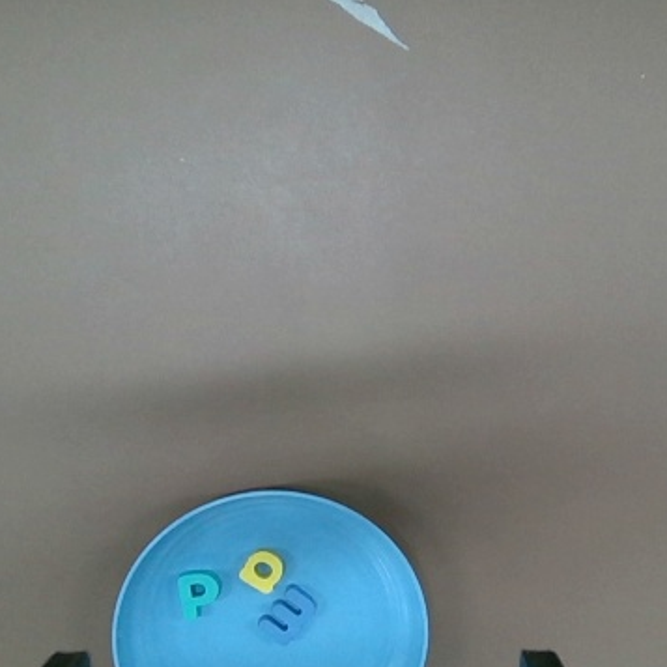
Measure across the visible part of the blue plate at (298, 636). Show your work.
Physical size ≈ 19.8 cm
Edge pixels: (113, 636), (428, 636)
Size in the image = 428 − 113 = 315 px
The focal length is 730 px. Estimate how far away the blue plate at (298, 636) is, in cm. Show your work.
Distance from the camera = focal length × physical size ÷ size in the image = 730 × 19.8 ÷ 315 = 45.9 cm
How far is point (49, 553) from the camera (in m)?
0.458
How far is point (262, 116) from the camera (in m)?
0.423
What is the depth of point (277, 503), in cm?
45.5
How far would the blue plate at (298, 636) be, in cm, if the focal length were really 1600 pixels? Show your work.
Distance from the camera = focal length × physical size ÷ size in the image = 1600 × 19.8 ÷ 315 = 100.6 cm
